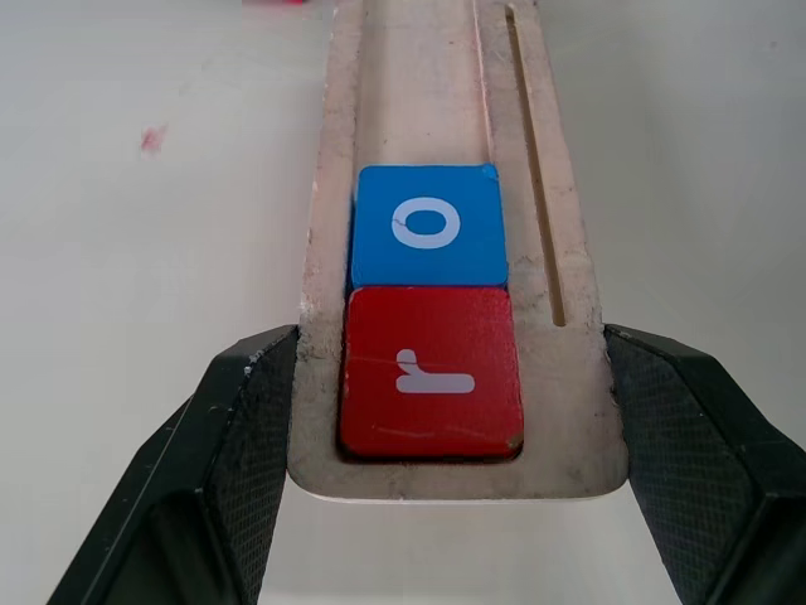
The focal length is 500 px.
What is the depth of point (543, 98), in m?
0.129
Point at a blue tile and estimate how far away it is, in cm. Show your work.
Position in the image: (430, 223)
Edge pixels: (354, 226), (502, 224)
Span in the image = sqrt((502 - 354)**2 + (226 - 224)**2) = 148 px
Real span ~ 3.1 cm
Depth = focal length * real span / span in the image = 500 * 3.1 / 148 = 10.5 cm
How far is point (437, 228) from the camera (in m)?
0.104
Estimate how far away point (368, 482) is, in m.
0.087
